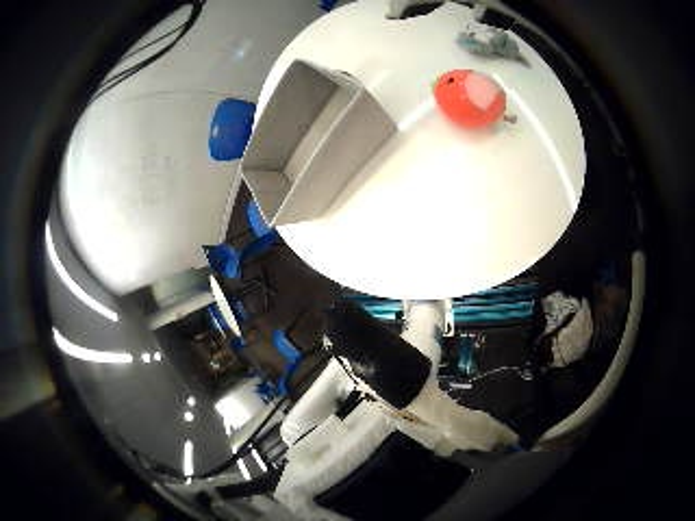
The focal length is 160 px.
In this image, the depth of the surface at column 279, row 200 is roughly 0.409 m.
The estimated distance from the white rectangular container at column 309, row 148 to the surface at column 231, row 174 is 2.549 m.
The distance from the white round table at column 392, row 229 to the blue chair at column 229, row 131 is 1.133 m.
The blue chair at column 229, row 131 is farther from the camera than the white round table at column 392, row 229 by 0.334 m.
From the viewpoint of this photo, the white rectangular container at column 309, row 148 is 0.410 m away.
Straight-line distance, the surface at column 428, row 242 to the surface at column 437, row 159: 0.170 m.
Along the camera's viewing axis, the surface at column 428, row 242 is 0.320 m out.
